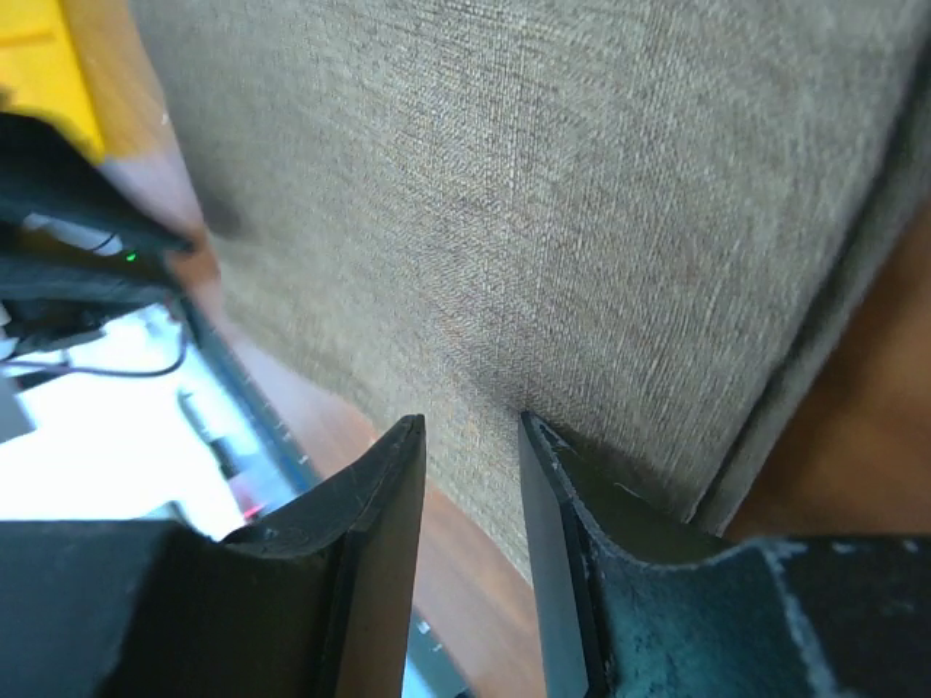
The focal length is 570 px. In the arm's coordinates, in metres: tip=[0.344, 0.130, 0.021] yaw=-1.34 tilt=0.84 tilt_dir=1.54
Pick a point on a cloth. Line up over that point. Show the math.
Cloth: at (608, 217)
Going straight down, the gripper lands at: (503, 405)
Gap right in the picture ≈ 0.025 m
Gap up in the picture ≈ 0.064 m
Picture right, in the arm's axes = (cos(yaw), sin(yaw)) = (cos(-1.34), sin(-1.34)) = (0.229, -0.973)
Picture up, in the arm's axes = (-sin(yaw), cos(yaw)) = (0.973, 0.229)
Move = gap right × picture right + gap up × picture up = 0.025 × (0.229, -0.973) + 0.064 × (0.973, 0.229) = (0.068, -0.010) m
New position = tip + move = (0.344, 0.130) + (0.068, -0.010) = (0.412, 0.120) m
Distance to move = √(0.068² + (-0.010)²) = 0.069 m
Already lined up (within 0.02 m)? 0.069 ≥ 0.02, so no
